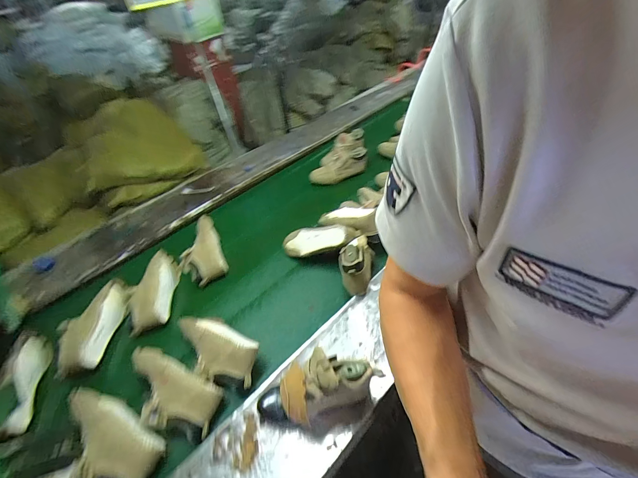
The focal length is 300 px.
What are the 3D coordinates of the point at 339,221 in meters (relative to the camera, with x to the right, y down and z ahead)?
(0.071, -0.063, 1.056)

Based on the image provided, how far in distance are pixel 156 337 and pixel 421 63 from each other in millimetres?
2367

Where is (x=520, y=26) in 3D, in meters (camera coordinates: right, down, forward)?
(0.098, -0.103, 0.145)

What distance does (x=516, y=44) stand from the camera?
0.147 meters

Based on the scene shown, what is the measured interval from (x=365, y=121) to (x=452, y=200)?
1632mm

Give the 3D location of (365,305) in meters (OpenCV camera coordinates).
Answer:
(0.135, 0.194, 0.866)

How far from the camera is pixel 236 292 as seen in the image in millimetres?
1018

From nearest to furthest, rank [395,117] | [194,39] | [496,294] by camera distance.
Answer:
[496,294] → [395,117] → [194,39]

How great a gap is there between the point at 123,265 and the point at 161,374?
562 mm

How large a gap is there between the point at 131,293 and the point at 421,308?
965mm

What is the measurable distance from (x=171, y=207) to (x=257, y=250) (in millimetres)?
417

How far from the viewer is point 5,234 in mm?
1667

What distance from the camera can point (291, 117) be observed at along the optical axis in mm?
2476

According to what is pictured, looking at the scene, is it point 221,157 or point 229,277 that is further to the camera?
point 221,157

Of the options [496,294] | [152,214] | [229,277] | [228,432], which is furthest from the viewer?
[152,214]

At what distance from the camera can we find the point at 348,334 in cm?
81.3

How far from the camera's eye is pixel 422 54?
2026 mm

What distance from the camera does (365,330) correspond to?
2.677ft

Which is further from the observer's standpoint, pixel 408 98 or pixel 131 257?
pixel 408 98

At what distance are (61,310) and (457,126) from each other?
4.346 feet

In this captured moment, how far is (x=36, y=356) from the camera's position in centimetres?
85.4

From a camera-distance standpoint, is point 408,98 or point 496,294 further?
point 408,98

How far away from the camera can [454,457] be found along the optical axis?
0.254 m
